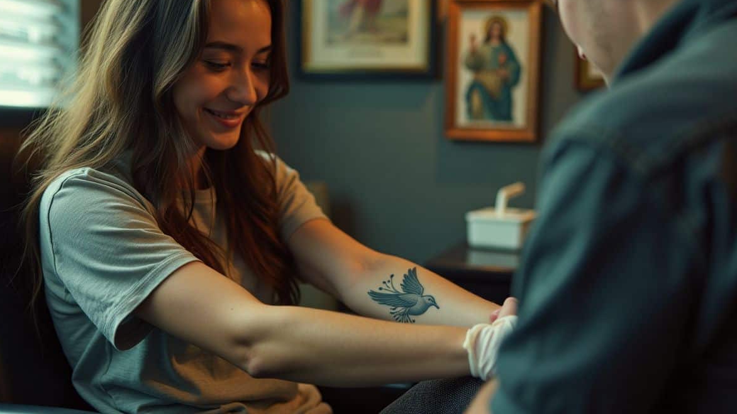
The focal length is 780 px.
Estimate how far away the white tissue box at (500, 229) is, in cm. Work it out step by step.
Edges: (465, 214), (532, 220)
Real size ≈ 22.4 cm
Size in pixels = sqrt((532 - 465)^2 + (220 - 214)^2) = 67 px
Depth = focal length * real size / size in pixels = 780 * 22.4 / 67 = 260.8 cm
